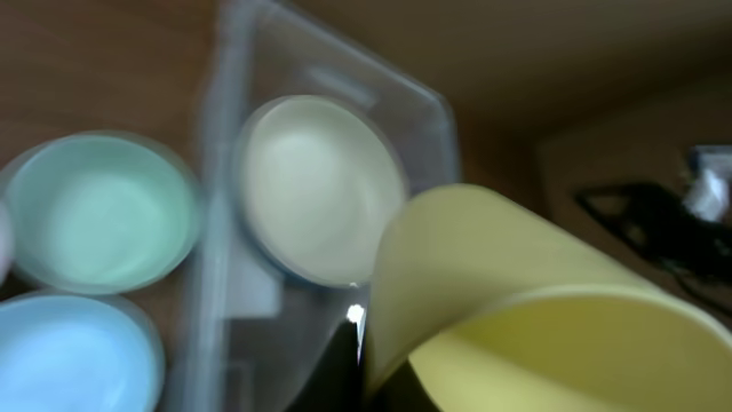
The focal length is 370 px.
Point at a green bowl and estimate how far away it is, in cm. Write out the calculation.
Position in the image: (103, 199)
Endpoints: (91, 131), (115, 292)
Size in pixels = √((115 − 91)² + (292 − 131)²) = 163 px
True size ≈ 12.4 cm
Depth = focal length × true size ÷ size in pixels = 370 × 12.4 ÷ 163 = 28.1 cm
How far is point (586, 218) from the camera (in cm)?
87.6
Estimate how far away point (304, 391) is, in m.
0.060
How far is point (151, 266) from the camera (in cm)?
29.8
